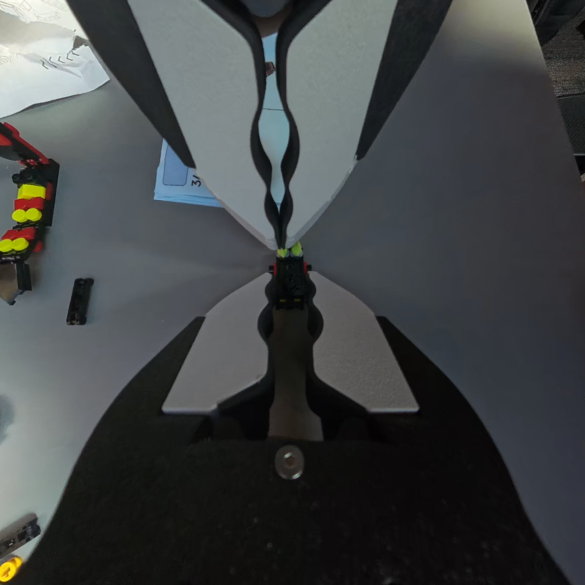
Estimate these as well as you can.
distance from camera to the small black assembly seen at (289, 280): 14 cm
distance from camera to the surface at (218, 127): 8 cm
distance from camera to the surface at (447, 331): 15 cm
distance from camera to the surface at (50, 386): 14 cm
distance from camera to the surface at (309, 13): 6 cm
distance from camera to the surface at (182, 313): 15 cm
